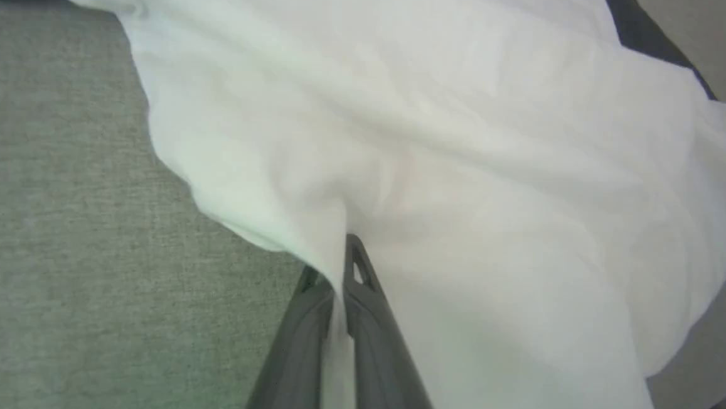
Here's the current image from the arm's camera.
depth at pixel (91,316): 89 millimeters.
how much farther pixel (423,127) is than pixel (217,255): 22 millimeters.
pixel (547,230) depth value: 147 millimeters.
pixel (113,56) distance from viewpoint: 104 millimeters.
